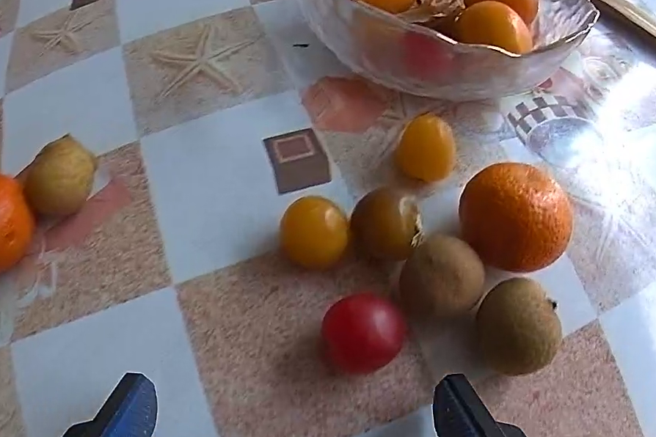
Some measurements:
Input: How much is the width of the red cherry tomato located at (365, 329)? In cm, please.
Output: 2 cm.
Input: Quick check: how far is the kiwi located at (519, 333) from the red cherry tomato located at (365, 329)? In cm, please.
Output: 4 cm.
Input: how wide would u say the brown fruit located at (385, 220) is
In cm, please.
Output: 2 cm.
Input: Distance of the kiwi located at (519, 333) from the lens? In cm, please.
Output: 11 cm.
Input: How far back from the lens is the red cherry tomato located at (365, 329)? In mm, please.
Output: 117 mm.
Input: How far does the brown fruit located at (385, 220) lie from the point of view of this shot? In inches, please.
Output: 5 in.
